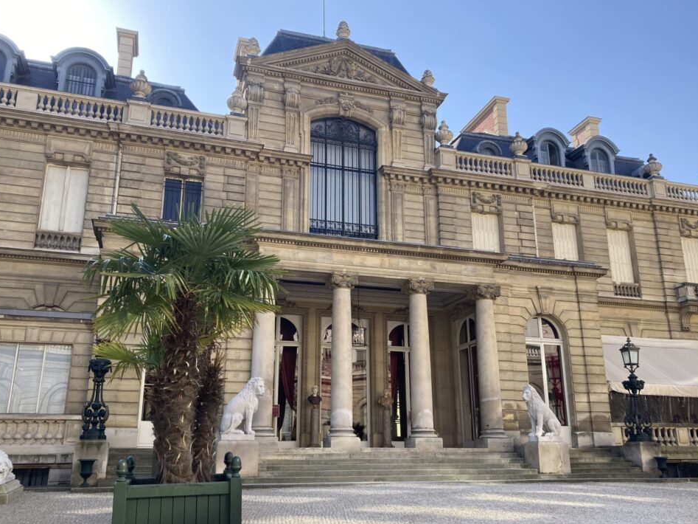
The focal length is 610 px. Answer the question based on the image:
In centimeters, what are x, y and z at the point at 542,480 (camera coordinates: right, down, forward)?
(486, 550, 1553)

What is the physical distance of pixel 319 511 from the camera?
9.70m

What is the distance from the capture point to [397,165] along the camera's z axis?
23.7 metres

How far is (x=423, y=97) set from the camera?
25157 millimetres

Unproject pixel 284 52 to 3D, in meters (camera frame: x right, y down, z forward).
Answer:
(-2.50, -8.06, 23.68)

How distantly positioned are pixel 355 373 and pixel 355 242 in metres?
5.95

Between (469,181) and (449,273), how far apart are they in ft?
20.1

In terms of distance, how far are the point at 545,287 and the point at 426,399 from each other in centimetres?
638

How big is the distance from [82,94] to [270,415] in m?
14.4

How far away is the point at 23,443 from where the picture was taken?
15.3m

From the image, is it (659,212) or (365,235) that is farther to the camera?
(659,212)

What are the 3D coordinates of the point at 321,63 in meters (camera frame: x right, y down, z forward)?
(-1.08, -7.88, 24.36)

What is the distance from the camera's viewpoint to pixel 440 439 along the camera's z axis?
1757 centimetres

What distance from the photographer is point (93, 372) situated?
1540cm

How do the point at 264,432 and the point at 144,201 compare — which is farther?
the point at 144,201

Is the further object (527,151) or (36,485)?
(527,151)

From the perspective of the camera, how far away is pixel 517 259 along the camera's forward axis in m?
20.8

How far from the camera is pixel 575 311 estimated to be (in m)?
21.5

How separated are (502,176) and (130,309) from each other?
1933 centimetres

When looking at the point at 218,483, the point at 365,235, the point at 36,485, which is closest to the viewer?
the point at 218,483

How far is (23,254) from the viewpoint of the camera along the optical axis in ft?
64.1

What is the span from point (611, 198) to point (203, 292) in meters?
23.0

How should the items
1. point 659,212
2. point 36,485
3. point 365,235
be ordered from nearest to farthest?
point 36,485 < point 365,235 < point 659,212
